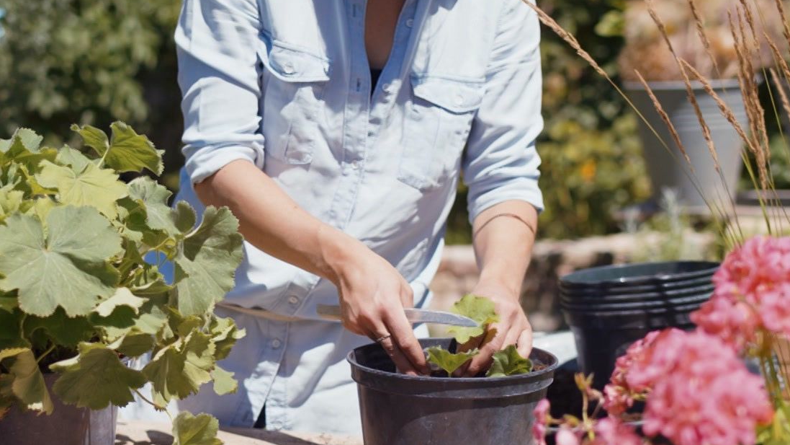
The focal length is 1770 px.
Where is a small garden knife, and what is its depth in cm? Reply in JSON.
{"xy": [409, 316], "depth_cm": 191.7}
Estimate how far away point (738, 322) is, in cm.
141.6
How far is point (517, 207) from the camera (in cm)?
234.5
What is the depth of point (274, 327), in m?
2.43
